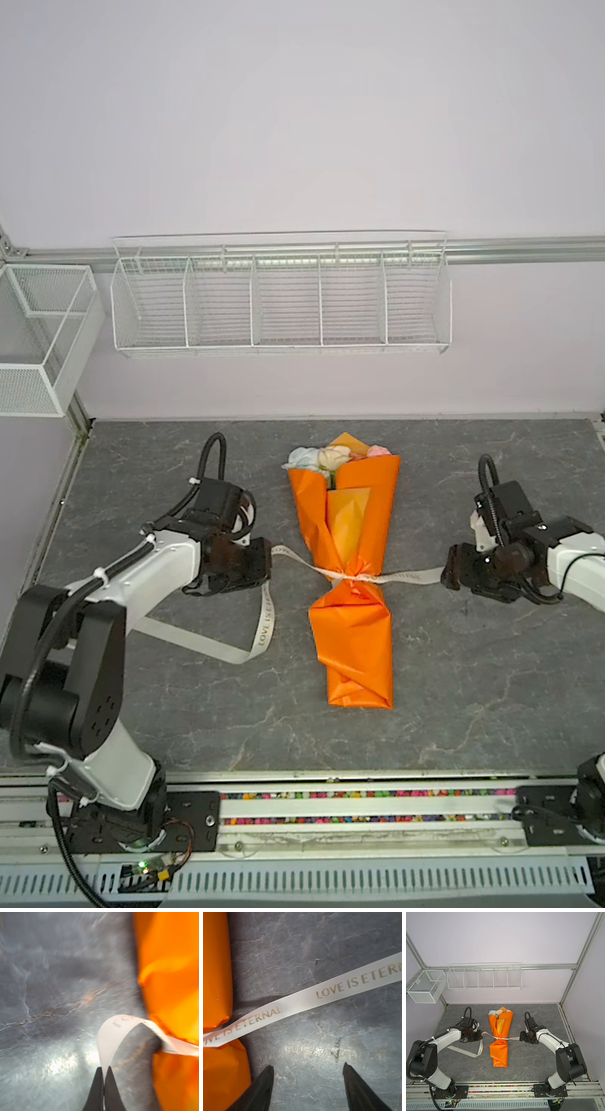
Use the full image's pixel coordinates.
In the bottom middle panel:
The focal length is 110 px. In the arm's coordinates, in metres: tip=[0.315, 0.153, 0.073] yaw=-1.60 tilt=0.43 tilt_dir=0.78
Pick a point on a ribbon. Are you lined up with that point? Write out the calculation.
Ribbon: pixel (337, 988)
Going straight down, the gripper lands at: (321, 1039)
Gap right in the picture ≈ 0.018 m
Gap up in the picture ≈ 0.065 m
Picture right, in the arm's axes = (cos(yaw), sin(yaw)) = (cos(-1.60), sin(-1.60)) = (-0.029, -1.000)
Picture up, in the arm's axes = (-sin(yaw), cos(yaw)) = (1.000, -0.029)
Move = gap right · picture right + gap up · picture up = 0.018 · (-0.029, -1.000) + 0.065 · (1.000, -0.029) = (0.064, -0.020) m
Target = tip + move = (0.315, 0.153) + (0.064, -0.020) = (0.379, 0.133) m
Length of the move = √(0.064² + (-0.020)²) = 0.067 m
Lined up (within 0.02 m)? 0.067 ≥ 0.02, so no
